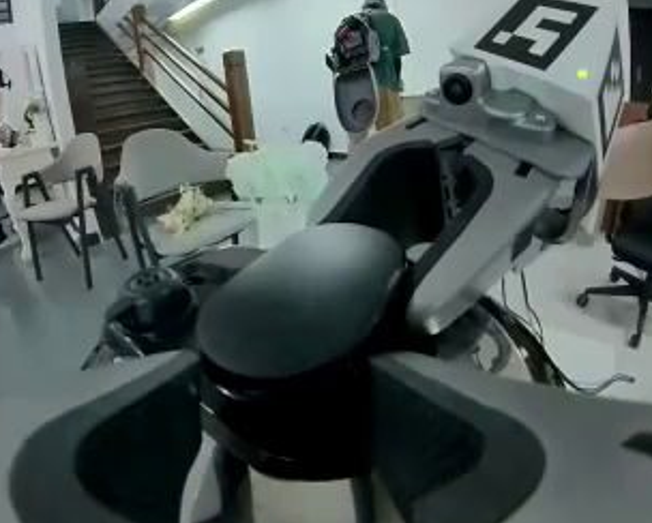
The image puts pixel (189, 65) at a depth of 10.1 feet.
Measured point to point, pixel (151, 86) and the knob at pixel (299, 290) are 14.5 feet apart.
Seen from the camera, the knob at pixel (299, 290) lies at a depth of 0.4 feet.
